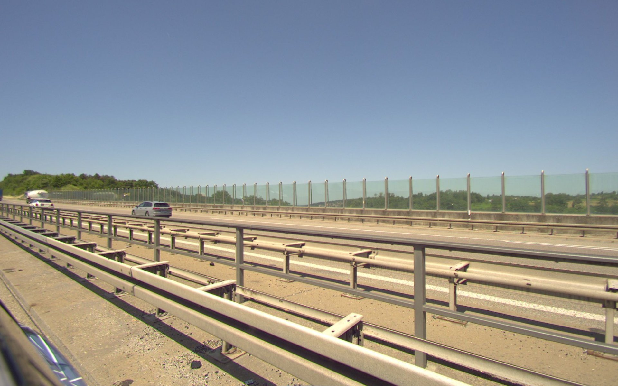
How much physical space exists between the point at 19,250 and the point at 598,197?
81.7 feet

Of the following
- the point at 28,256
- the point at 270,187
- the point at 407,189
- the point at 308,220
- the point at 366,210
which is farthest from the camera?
the point at 270,187

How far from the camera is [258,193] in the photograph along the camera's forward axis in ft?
116

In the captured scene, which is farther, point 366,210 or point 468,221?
point 366,210

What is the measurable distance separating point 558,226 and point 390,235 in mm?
9166

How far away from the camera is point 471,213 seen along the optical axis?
65.5 feet

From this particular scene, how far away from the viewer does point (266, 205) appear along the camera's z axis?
1348 inches

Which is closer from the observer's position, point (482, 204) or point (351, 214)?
point (482, 204)

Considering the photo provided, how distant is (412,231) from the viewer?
20827 millimetres

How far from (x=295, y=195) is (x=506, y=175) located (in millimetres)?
17977

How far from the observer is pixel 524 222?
59.4 ft

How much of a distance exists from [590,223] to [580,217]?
519mm

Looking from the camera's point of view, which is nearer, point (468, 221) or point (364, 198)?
point (468, 221)

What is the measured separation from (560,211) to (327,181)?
16.7 metres

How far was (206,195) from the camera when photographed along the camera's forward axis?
42.4 metres

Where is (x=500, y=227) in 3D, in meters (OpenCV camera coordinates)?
(11.81, 2.07, 19.34)

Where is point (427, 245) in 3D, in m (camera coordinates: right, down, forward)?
(4.73, 2.00, 12.27)

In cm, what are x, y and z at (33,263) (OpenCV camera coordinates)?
(-586, 151, 696)

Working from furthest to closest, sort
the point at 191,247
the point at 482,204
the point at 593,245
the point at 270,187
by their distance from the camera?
the point at 270,187, the point at 482,204, the point at 593,245, the point at 191,247

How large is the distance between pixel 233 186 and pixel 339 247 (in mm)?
29074

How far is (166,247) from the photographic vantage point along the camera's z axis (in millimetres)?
9253

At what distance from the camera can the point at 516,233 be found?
18.7 metres

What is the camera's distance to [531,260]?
8.93 meters
